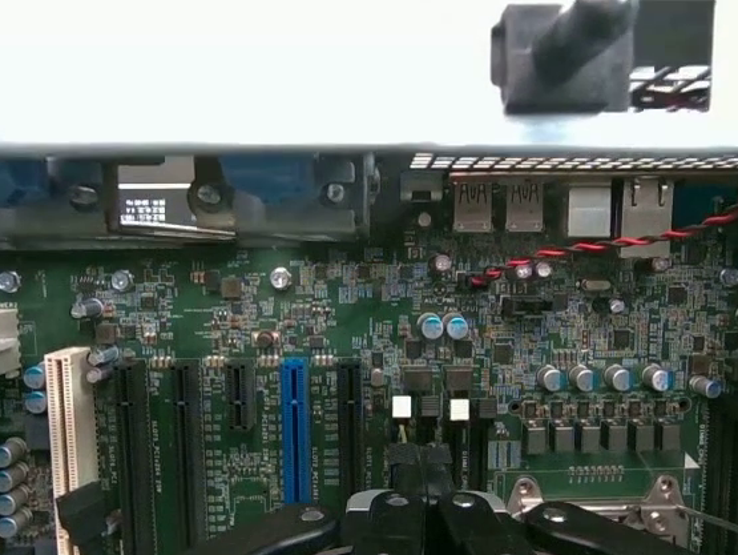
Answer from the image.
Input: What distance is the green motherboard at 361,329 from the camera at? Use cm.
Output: 19.8 centimetres
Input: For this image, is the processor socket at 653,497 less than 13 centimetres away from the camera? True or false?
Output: false
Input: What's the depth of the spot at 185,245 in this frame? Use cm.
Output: 19.5 centimetres
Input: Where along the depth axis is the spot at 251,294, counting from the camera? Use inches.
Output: 7.8 inches
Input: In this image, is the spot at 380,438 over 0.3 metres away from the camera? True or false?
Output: false
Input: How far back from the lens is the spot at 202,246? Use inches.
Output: 7.7 inches
